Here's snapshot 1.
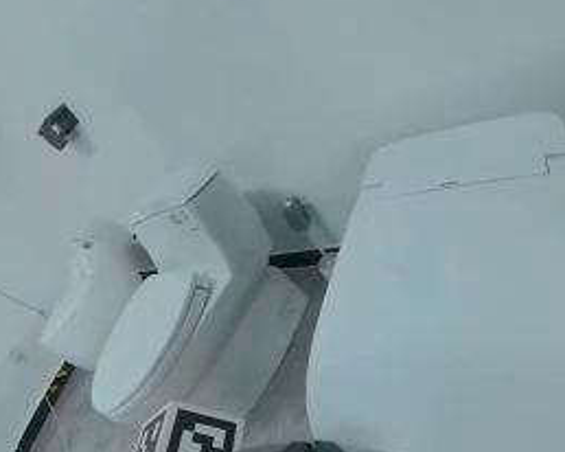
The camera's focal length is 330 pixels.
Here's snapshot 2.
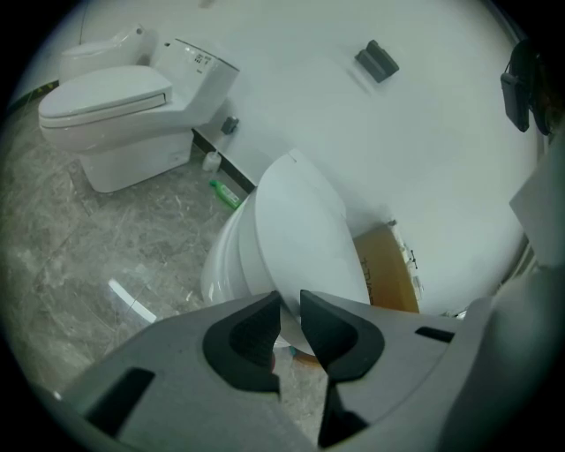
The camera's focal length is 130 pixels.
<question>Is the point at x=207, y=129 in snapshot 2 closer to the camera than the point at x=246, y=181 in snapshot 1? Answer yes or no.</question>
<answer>Yes.</answer>
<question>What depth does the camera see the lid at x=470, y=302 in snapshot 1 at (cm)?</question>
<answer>Approx. 37.5 cm.</answer>
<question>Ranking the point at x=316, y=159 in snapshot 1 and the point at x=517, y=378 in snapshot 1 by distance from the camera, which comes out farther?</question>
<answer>The point at x=316, y=159 in snapshot 1.</answer>
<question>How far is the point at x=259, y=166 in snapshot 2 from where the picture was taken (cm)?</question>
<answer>Approx. 78.9 cm.</answer>
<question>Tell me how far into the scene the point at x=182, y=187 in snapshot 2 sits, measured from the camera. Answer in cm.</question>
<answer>Approx. 60.3 cm.</answer>
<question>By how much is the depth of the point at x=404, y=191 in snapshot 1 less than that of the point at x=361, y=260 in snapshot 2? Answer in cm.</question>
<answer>15.3 cm.</answer>
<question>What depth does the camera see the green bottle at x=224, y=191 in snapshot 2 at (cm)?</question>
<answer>Approx. 75.1 cm.</answer>
